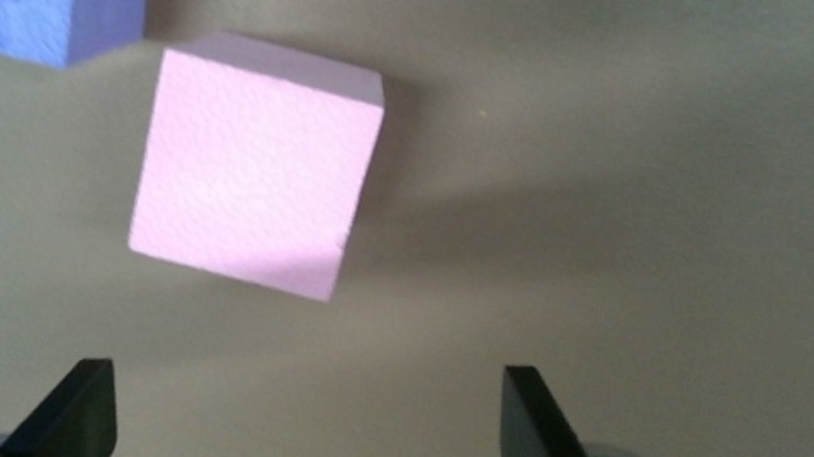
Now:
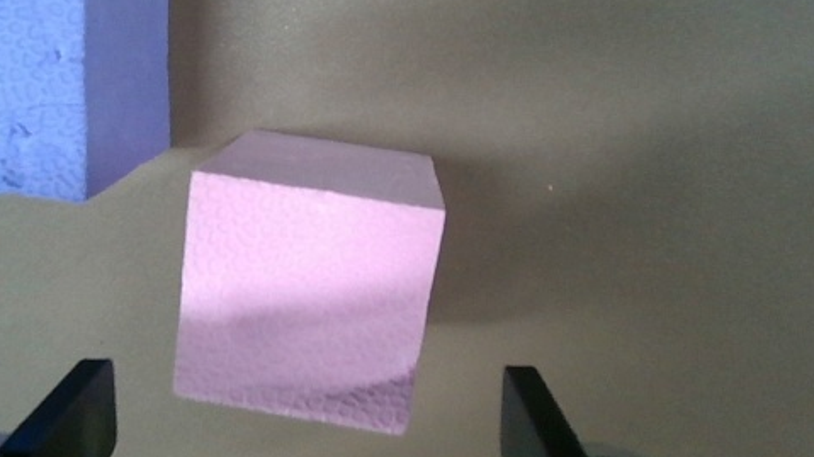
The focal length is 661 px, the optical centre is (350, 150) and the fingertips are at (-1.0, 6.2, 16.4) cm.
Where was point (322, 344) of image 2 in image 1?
[263, 214]
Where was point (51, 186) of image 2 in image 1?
[35, 49]
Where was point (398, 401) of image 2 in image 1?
[326, 271]
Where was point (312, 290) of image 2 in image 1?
[260, 167]
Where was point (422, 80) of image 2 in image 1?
[380, 3]
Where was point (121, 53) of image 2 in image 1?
out of view
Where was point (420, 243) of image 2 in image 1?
[359, 135]
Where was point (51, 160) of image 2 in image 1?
[37, 26]
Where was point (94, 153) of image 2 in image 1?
[77, 26]
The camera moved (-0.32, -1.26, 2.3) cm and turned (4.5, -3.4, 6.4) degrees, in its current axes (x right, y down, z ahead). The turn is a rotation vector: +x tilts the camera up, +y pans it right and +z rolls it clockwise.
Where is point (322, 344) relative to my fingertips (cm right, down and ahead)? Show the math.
In image 1: (263, 214)
Lens distortion: small
Corrected for the turn = (263, 214) rotated by (-4.5, 3.4, -6.4) degrees = (312, 274)
Shift in y = 274 - 344 = -70 px
Pixels from centre = 274 - 150 = 124 px
Depth = (focal length * move down - pixels from centre * move ahead) / shift = (661 * (-1.26) - 124 * 2.3) / (-70) = (-832.86 - 285.2) / (-70) = -1118.06 / (-70) = 16.0 cm
Right of the camera = (x - centre x) * depth / focal length = (322 - 350) * 16.0 / 661 = -0.7 cm
Down from the camera = (y - centre y) * depth / focal length = (344 - 150) * 16.0 / 661 = 4.7 cm
From the fingertips = (right, down, depth) - fingertips = (-0.7, 4.7, 16.0) - (-1.0, 6.2, 16.4) = (0.3, -1.5, -0.4) cm
If I closed now, would that point be between the fingertips? maybe
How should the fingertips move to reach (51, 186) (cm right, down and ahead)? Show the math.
In image 1: (35, 49)
Lens distortion: small
Corrected for the turn = (35, 49) rotated by (-4.5, 3.4, -6.4) degrees = (78, 136)
Shift in y = 136 - 186 = -50 px
Pixels from centre = 136 - 150 = -14 px
Depth = (focal length * move down - pixels from centre * move ahead) / shift = (661 * (-1.26) - (-14) * 2.3) / (-50) = (-832.86 - (-32.2)) / (-50) = -800.66 / (-50) = 16.0 cm
Right of the camera = (x - centre x) * depth / focal length = (51 - 350) * 16.0 / 661 = -7.2 cm
Down from the camera = (y - centre y) * depth / focal length = (186 - 150) * 16.0 / 661 = 0.9 cm
From the fingertips = (right, down, depth) - fingertips = (-7.2, 0.9, 16.0) - (-1.0, 6.2, 16.4) = (-6.2, -5.3, -0.4) cm
If I closed now, would that point be between the fingertips? no
